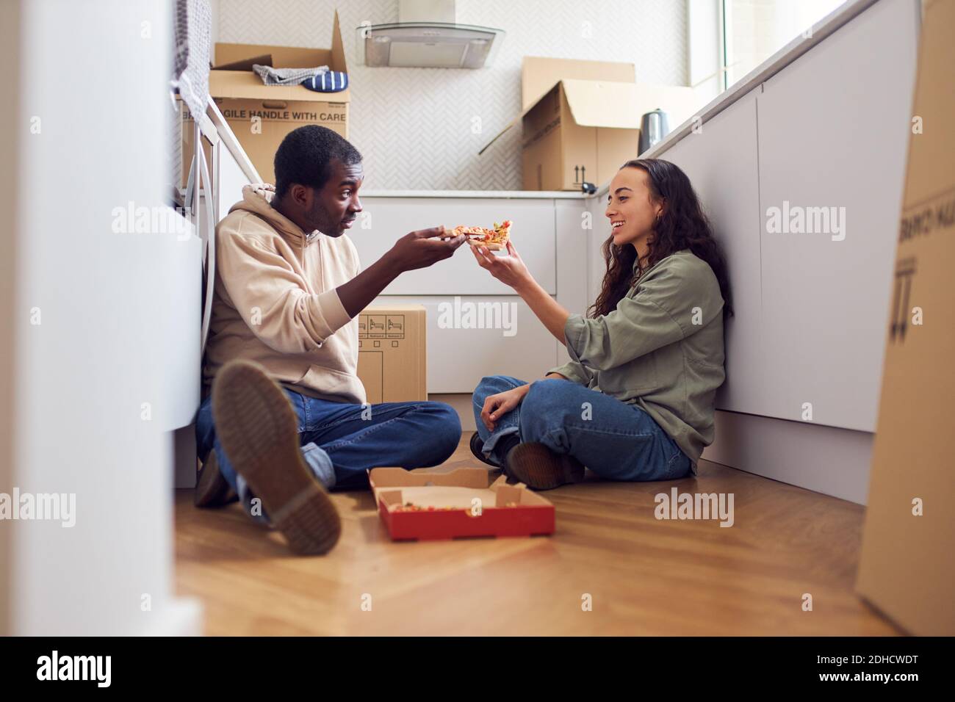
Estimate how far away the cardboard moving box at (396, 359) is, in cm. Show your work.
Edge pixels: (392, 304), (392, 402)
Actual size ≈ 32.3 cm
Size in the image = 402 - 304 = 98 px
Focal length ≈ 790 px
Distance = focal length * actual size / size in the image = 790 * 32.3 / 98 = 260.4 cm
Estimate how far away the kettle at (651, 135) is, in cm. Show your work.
Edge pixels: (660, 109), (639, 156)
Actual size ≈ 17.7 cm
Size in the image = sqrt((660 - 639)^2 + (156 - 109)^2) = 51 px
Distance = focal length * actual size / size in the image = 790 * 17.7 / 51 = 274.2 cm
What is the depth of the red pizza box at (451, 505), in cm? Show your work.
Edge pixels: (376, 506), (553, 504)
Actual size ≈ 27.4 cm
Size in the image = sqrt((553 - 376)^2 + (506 - 504)^2) = 177 px
Distance = focal length * actual size / size in the image = 790 * 27.4 / 177 = 122.3 cm
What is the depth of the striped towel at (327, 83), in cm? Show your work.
Edge pixels: (300, 82), (349, 82)
Actual size ≈ 17.1 cm
Size in the image = 349 - 300 = 49 px
Distance = focal length * actual size / size in the image = 790 * 17.1 / 49 = 275.7 cm
